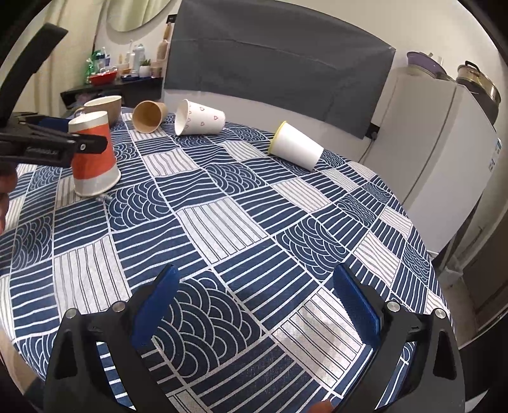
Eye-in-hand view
If the white cup near column 291, row 145 were put where the orange-banded paper cup near column 96, row 172 is and the orange-banded paper cup near column 96, row 172 where the white cup near column 291, row 145 is, would the orange-banded paper cup near column 96, row 172 be moving away from the camera?

yes

Which of the orange-banded paper cup near column 96, row 172 or the white cup near column 291, row 145 could a straight wire from the camera reach using the shorter length?

the orange-banded paper cup

After mirroring the image horizontally, which of the two has the smaller x coordinate, the orange-banded paper cup near column 96, row 172 or the white cup near column 291, row 145?

the white cup

